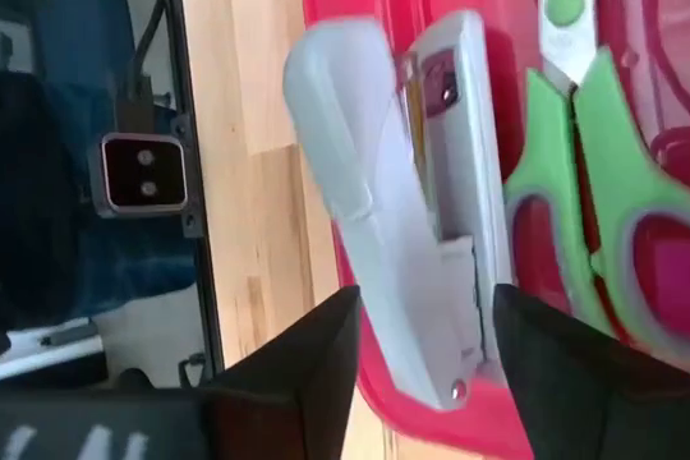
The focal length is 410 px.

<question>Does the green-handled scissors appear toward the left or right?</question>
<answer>Right.</answer>
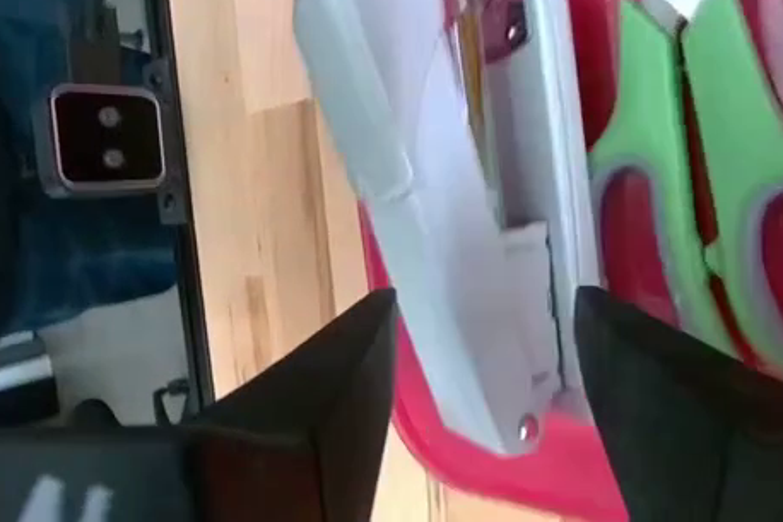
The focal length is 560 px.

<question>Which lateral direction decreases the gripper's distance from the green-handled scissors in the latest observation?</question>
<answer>Right.</answer>
